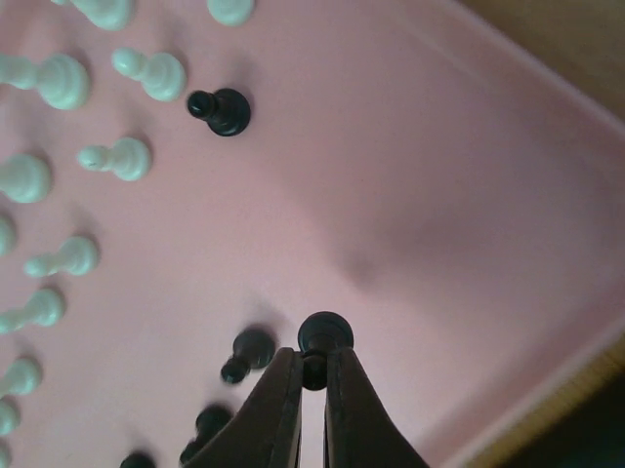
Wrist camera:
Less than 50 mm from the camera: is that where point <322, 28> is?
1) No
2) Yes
1) No

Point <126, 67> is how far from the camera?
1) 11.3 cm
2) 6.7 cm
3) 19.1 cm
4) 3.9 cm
1) 11.3 cm

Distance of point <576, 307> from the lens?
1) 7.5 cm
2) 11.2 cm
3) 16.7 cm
2) 11.2 cm

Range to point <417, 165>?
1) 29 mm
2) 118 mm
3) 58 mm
2) 118 mm

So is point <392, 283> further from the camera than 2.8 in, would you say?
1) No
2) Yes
2) Yes

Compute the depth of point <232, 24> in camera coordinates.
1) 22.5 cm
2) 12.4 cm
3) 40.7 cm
2) 12.4 cm

